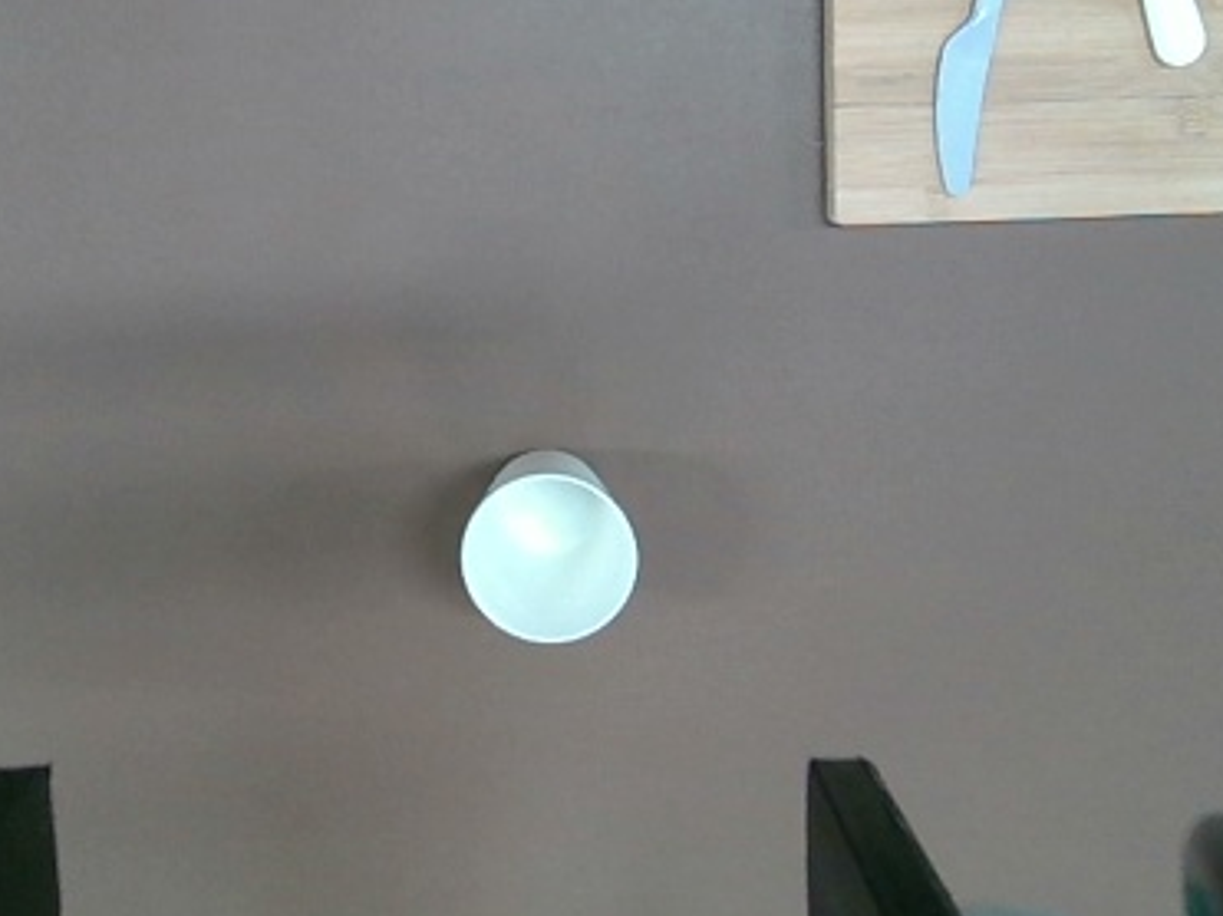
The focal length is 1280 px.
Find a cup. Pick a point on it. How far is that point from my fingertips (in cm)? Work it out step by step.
Where the fingertips would meet: pixel (430, 782), depth ≈ 16.4 cm
Cup: pixel (548, 535), depth ≈ 57.7 cm
Forward = object depth − fingertip depth = 57.7 − 16.4 = 41.3 cm
Right of the fingertips ≈ 2.6 cm
Down from the fingertips ≈ 3.8 cm
Total distance = √(forward² + right² + down²) = √(41.3² + 2.6² + 3.8²) = 41.6 cm
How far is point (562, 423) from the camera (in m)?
0.63
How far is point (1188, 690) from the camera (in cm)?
64.5
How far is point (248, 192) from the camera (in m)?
0.61
